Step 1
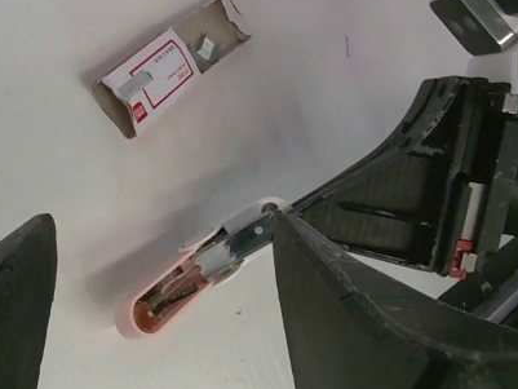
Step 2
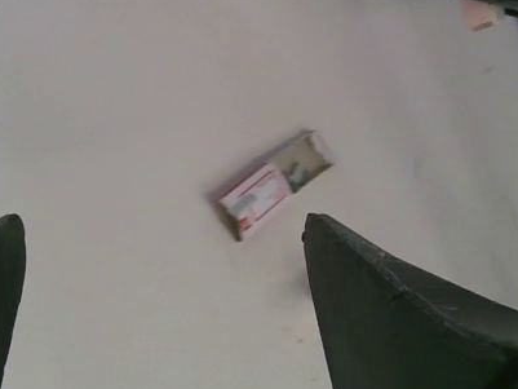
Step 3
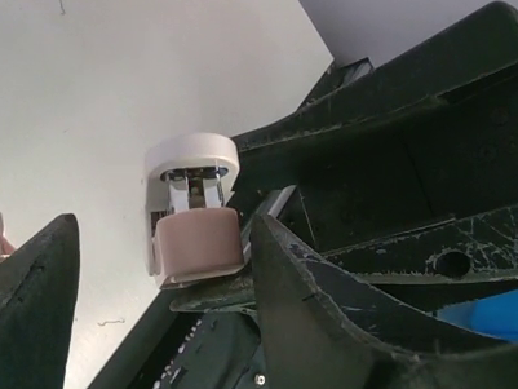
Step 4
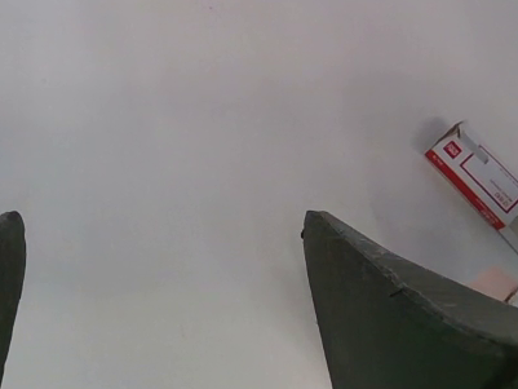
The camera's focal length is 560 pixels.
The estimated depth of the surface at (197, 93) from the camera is 34.9 centimeters.
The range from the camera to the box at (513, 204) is 39.1 centimeters.
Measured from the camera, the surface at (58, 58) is 32.0 centimeters away.
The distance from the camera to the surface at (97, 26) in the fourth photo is 34.0 centimeters.
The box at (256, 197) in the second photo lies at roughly 46.4 centimeters from the camera.
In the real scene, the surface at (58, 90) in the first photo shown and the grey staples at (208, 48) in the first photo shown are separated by 11.6 centimeters, point to point.
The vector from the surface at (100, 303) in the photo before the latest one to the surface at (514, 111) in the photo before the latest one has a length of 29.2 centimeters.
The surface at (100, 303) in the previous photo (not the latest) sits 38.0 centimeters from the camera.
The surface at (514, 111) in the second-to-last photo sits 18.0 centimeters from the camera.
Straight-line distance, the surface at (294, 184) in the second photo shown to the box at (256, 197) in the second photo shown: 5.5 centimeters.
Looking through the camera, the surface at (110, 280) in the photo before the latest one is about 39.0 centimeters away.
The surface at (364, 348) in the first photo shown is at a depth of 8.5 centimeters.
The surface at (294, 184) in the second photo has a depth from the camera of 50.7 centimeters.
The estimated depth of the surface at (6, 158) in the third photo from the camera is 34.8 centimeters.
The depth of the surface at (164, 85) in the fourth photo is 34.1 centimeters.
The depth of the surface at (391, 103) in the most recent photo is 40.9 centimeters.
